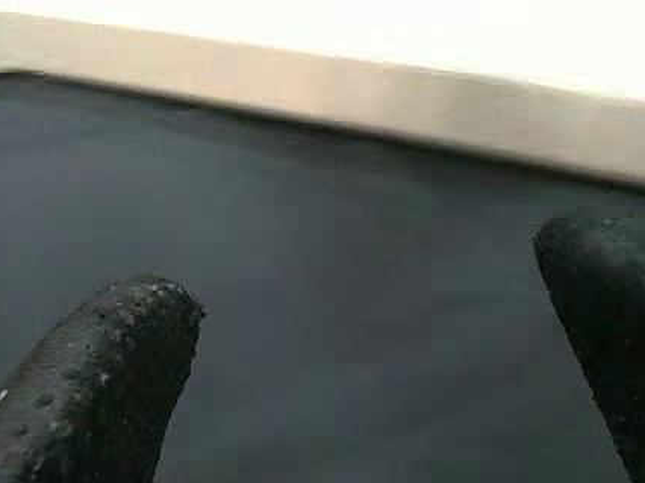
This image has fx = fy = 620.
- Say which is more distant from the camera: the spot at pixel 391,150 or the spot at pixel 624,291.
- The spot at pixel 391,150 is deeper.
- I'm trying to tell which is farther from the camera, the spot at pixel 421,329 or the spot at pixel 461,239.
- It's the spot at pixel 461,239.
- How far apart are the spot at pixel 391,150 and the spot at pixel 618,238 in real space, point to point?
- Around 181 millimeters.
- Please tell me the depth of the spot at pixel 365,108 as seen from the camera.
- It's roughly 253 millimeters from the lens.
